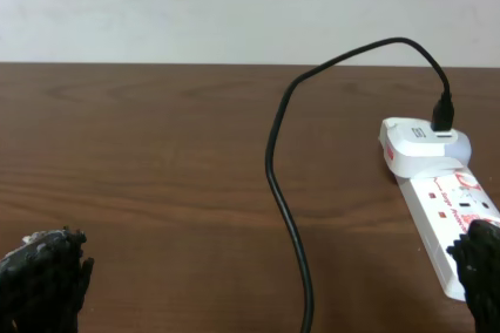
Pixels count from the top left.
Along the direction of approach, how far does the black plug near (443, 117) lie ahead of the tips?
=> 240 mm
The black plug near (443, 117): left or right of the hand?
=> Right
